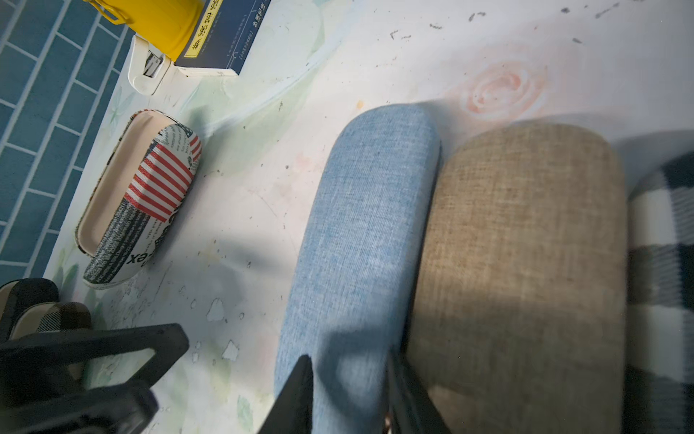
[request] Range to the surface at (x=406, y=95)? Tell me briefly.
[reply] 16.7 cm, roughly.
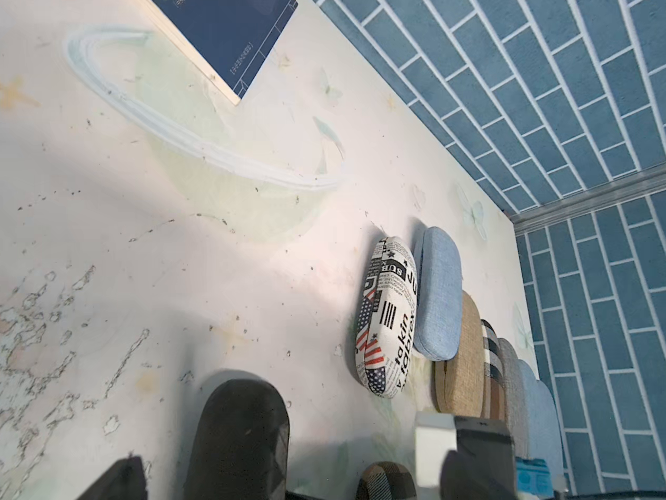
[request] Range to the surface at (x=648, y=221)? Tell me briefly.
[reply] 73.4 cm, roughly.
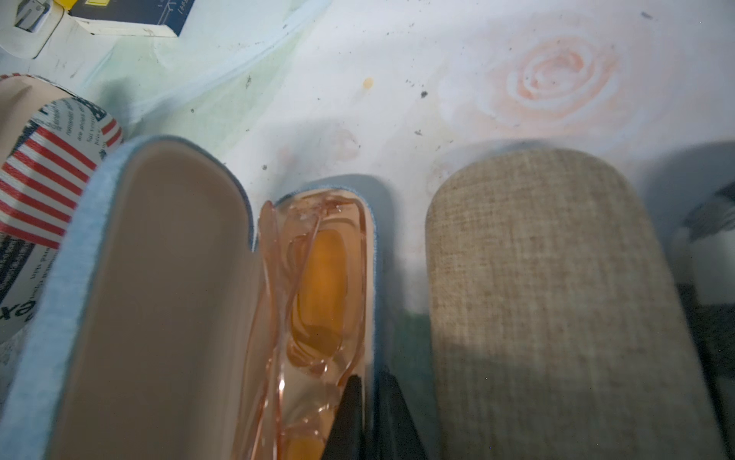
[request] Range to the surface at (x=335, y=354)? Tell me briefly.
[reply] 10.6 cm, roughly.
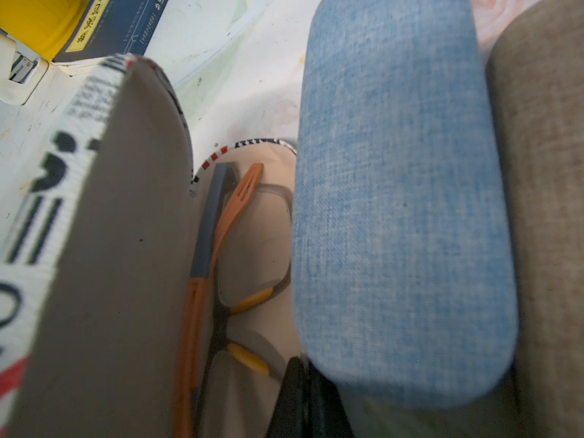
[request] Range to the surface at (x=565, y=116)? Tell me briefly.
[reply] 6.0 cm, roughly.
